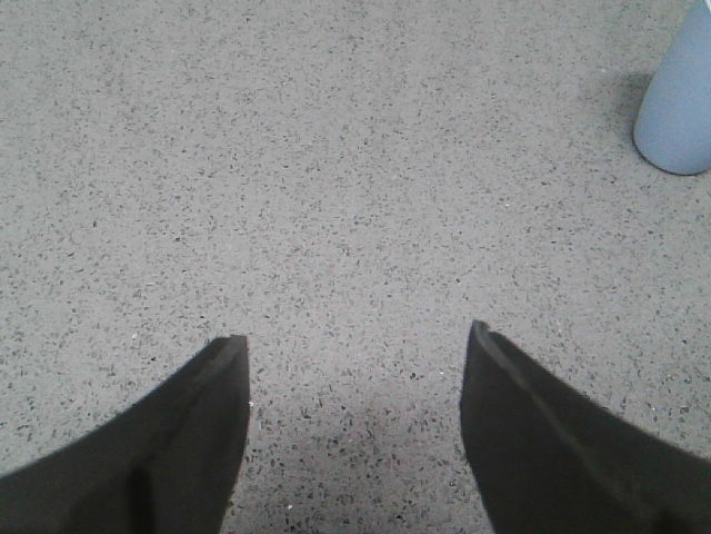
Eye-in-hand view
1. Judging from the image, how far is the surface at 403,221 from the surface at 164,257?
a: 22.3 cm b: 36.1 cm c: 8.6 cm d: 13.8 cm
d
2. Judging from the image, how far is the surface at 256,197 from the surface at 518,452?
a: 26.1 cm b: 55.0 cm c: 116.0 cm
a
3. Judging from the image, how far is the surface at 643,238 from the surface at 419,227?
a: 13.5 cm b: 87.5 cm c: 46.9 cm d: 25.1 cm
a
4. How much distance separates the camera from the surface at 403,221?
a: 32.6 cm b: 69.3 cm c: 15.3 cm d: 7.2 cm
a
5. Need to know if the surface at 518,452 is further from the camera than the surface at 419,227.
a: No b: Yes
a
